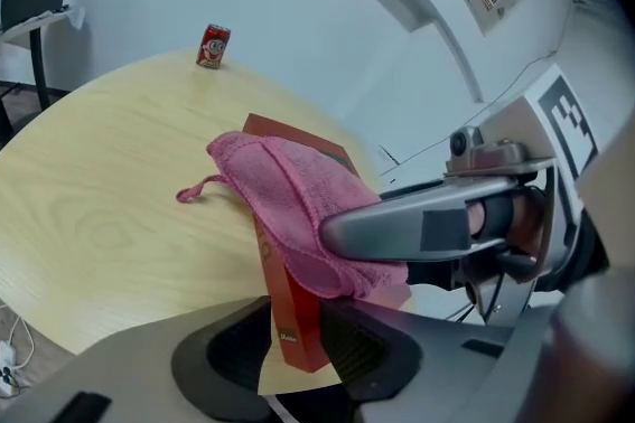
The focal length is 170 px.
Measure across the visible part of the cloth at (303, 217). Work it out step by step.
True size ≈ 6.6 cm
Endpoints: (280, 252), (341, 164)
Size in pixels = √((341 - 280)² + (252 - 164)²) = 107 px
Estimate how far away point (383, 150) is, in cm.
109.7
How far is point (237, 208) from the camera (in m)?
0.156
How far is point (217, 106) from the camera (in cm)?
21.7
